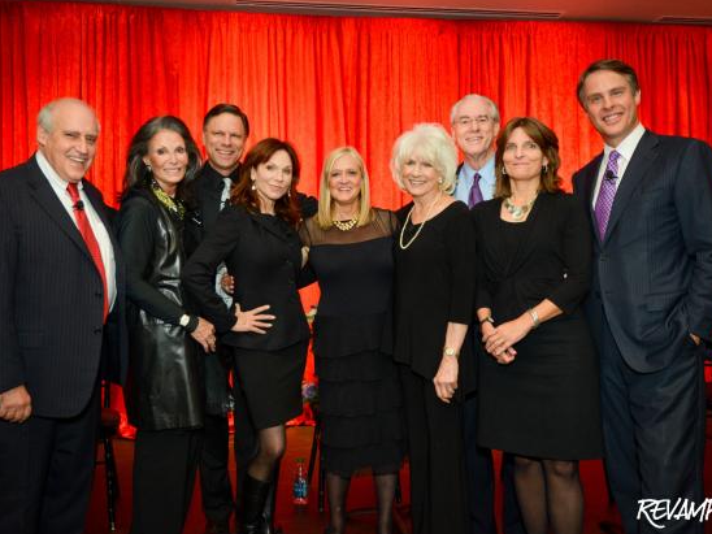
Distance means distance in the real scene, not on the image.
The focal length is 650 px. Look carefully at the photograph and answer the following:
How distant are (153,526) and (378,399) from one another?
107 centimetres

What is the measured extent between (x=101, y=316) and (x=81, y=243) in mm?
278

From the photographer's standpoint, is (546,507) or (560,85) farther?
(560,85)

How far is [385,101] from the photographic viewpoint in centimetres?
651

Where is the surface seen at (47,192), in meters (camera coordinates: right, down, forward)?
(-1.11, -0.27, 2.32)

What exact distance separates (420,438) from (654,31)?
595 centimetres

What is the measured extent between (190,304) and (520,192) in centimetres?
146

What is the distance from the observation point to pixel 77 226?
2393 mm

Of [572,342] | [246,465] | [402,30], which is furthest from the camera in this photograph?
[402,30]

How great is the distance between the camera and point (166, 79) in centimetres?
612

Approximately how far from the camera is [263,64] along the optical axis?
626 cm

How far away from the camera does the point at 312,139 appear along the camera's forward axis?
6.39m

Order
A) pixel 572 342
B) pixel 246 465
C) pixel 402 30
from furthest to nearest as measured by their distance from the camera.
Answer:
1. pixel 402 30
2. pixel 246 465
3. pixel 572 342

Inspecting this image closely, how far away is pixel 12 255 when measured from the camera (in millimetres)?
2206

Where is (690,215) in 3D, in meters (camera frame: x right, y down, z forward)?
(1.29, -0.20, 2.52)

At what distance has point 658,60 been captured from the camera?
6.86 metres

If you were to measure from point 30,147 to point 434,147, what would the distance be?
461cm

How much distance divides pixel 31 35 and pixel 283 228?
4347 millimetres

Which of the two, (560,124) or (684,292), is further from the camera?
(560,124)

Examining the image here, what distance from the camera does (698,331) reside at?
247 centimetres

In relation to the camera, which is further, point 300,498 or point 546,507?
point 300,498

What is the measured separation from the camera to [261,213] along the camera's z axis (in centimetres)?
294

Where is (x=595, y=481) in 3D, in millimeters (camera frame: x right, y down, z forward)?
(1547, 1384, 4220)
